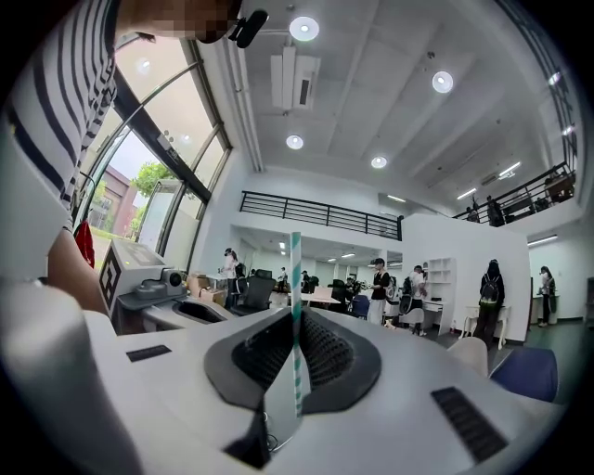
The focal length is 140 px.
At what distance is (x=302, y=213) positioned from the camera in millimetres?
4594

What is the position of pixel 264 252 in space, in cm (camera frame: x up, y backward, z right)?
(-82.2, -757.5, -188.9)

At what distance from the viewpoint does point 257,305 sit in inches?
81.65

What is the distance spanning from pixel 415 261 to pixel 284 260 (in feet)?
19.534

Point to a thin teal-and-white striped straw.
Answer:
(296, 279)

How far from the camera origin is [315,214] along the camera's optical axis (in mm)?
4632

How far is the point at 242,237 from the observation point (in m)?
5.546

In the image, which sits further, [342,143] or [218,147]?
[342,143]

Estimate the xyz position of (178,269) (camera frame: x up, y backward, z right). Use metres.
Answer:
(-0.687, -2.465, -2.602)

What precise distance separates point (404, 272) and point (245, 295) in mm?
4898

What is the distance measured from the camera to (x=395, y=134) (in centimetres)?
359.5

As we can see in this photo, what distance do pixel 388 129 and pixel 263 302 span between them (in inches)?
237.20

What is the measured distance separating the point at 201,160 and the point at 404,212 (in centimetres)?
873.6

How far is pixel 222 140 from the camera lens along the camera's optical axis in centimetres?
312.9

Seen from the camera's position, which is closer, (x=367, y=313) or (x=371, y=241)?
(x=367, y=313)

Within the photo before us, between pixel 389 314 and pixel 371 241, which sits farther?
pixel 371 241

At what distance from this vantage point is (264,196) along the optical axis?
15.109 ft

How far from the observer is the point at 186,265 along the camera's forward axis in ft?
8.870
